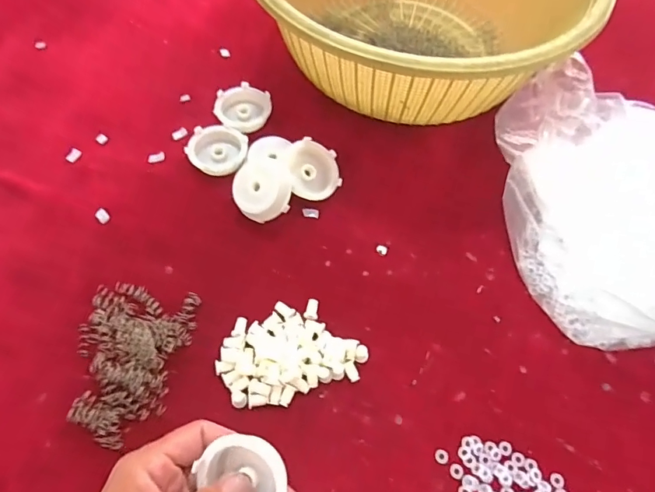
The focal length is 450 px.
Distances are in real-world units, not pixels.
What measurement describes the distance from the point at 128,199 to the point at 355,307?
0.242 meters

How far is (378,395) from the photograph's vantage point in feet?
1.158

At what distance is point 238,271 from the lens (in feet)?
1.327

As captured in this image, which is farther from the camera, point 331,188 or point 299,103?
point 299,103

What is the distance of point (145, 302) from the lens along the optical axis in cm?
37.8

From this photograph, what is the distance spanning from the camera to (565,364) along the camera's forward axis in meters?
0.373

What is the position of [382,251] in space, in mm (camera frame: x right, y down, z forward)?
(51, 5, 420)

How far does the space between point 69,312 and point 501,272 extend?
376mm

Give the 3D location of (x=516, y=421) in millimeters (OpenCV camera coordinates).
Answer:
(148, 137, 350)

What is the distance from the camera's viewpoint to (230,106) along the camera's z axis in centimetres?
48.2

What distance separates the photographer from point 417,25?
1.866 ft

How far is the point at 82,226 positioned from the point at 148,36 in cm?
27.8

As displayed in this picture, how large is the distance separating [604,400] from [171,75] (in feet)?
1.770

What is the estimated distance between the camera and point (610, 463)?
0.337 meters

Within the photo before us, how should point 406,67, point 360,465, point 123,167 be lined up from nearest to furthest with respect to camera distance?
point 360,465 → point 406,67 → point 123,167

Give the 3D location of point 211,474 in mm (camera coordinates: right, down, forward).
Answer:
(-72, 142, 279)

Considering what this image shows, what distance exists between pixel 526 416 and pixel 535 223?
16.5 centimetres

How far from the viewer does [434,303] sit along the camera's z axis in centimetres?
39.6

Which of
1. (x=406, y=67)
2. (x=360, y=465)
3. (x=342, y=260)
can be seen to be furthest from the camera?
(x=342, y=260)

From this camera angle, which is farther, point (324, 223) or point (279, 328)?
point (324, 223)

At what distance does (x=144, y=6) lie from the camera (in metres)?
0.577

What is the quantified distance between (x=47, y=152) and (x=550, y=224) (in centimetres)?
48.8
